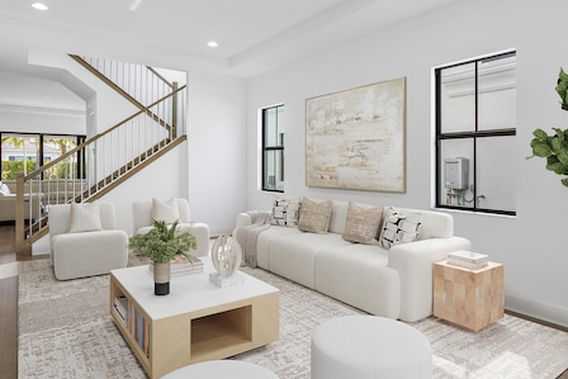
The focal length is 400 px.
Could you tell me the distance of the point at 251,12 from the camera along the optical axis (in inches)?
176

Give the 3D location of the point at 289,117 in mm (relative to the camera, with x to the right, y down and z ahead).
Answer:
(97, -1120, 6094)

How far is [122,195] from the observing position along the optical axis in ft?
21.4

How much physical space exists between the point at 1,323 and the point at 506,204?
184 inches

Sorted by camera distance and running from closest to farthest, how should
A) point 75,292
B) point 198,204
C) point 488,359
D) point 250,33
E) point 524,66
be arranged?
point 488,359 < point 524,66 < point 75,292 < point 250,33 < point 198,204

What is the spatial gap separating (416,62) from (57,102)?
1049 centimetres

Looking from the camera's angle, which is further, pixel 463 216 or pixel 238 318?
pixel 463 216

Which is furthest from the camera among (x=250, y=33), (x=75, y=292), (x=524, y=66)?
(x=250, y=33)

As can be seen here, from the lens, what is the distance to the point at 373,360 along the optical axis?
1698mm

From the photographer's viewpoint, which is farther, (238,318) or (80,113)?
(80,113)

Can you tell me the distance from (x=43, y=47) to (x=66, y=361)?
15.4ft

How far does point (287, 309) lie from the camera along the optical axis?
11.3ft

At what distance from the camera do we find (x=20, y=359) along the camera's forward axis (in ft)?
8.84

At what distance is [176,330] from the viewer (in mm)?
2376

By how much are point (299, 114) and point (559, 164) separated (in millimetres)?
3805

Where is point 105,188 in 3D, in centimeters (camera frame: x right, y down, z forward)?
(-271, -4, 629)

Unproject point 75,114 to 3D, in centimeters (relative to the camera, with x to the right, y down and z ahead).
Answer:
(-656, -239, 1289)

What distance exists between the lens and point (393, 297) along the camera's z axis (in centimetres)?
311

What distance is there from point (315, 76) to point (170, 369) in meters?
4.24

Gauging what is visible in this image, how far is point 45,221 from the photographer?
21.5 feet

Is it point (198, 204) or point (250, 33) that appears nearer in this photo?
point (250, 33)

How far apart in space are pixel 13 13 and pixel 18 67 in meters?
2.49

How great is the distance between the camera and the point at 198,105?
6829 millimetres
